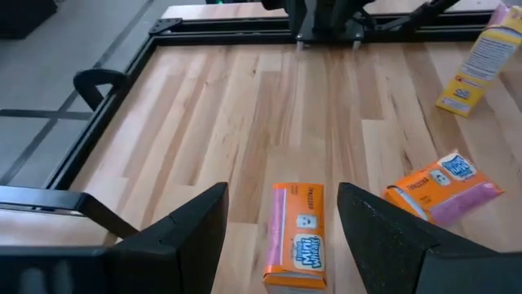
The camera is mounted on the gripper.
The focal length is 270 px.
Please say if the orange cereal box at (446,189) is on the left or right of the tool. Right
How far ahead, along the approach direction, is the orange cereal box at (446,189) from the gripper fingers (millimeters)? 68 millimeters
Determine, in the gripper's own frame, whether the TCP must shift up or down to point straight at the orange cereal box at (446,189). Down
